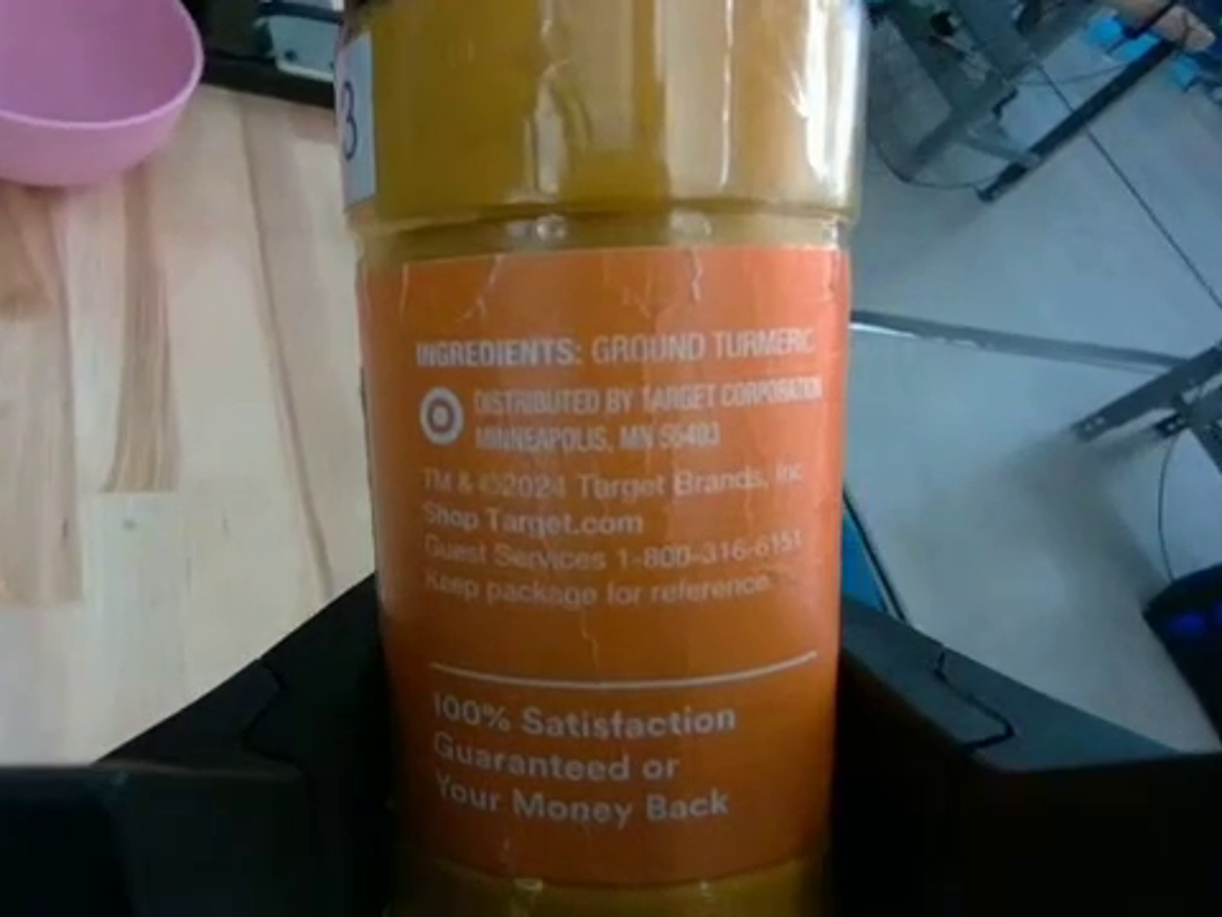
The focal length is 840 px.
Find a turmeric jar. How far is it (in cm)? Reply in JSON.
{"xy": [599, 143], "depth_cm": 6.1}
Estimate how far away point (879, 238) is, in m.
2.709
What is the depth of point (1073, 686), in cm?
199.5
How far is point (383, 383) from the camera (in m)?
0.073
